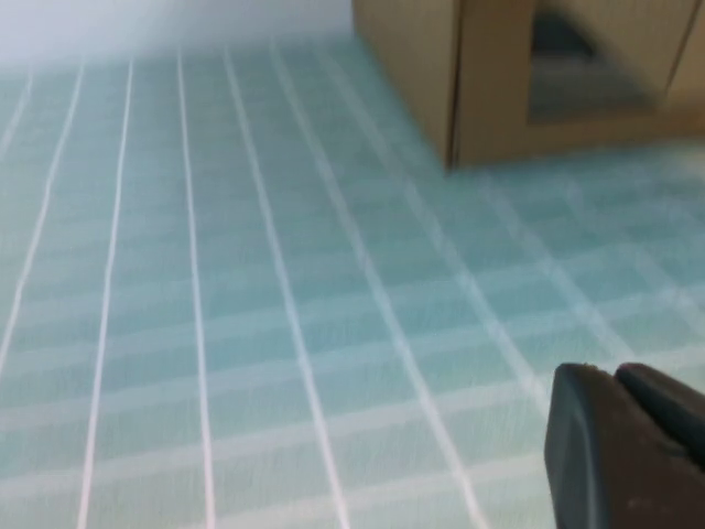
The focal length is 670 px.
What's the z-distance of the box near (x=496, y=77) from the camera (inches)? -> ~15.7 in
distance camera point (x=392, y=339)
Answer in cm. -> ~31.6 cm
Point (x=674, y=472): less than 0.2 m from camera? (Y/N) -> Y
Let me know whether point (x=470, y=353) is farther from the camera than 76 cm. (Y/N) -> N
